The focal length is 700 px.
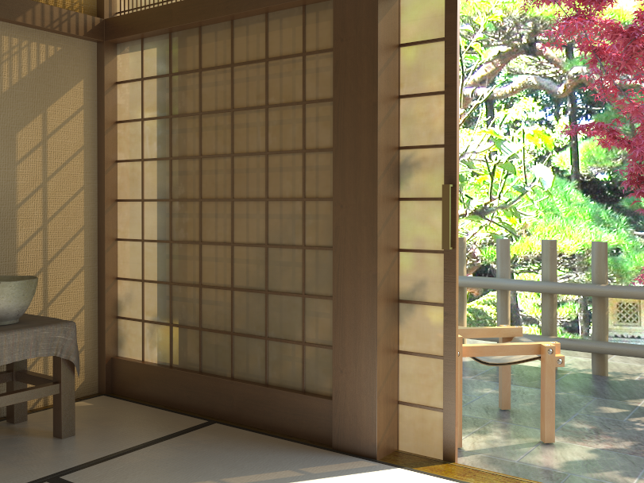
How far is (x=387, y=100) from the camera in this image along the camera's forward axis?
332 cm

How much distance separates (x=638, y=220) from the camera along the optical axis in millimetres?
8393

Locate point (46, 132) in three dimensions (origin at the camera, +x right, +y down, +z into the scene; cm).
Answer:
(-164, -65, 425)

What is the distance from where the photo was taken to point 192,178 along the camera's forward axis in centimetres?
415

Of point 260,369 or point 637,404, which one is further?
point 637,404

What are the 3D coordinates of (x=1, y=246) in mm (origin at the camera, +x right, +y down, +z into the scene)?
(-1805, 27, 4062)

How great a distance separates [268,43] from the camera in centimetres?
376

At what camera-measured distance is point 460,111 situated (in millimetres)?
9060

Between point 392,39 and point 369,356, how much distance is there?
1.52 m

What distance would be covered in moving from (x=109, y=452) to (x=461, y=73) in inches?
276

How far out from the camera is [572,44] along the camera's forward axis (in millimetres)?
8598

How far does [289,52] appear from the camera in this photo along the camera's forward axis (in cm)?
368

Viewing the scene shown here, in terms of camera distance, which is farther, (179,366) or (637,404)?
(637,404)

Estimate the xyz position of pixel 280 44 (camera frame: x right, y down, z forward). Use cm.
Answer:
(-22, -104, 371)

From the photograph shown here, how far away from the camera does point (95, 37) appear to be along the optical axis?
441 cm

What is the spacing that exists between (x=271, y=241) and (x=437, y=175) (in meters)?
1.01

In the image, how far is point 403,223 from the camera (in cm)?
343

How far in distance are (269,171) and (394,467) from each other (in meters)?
1.63

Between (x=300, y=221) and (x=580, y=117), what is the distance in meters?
6.13

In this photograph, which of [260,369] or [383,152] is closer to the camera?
[383,152]

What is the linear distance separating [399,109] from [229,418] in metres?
1.94

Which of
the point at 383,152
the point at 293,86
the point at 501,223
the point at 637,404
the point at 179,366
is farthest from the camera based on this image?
the point at 501,223

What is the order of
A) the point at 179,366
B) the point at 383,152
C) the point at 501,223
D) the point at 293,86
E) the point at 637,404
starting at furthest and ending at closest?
the point at 501,223, the point at 637,404, the point at 179,366, the point at 293,86, the point at 383,152
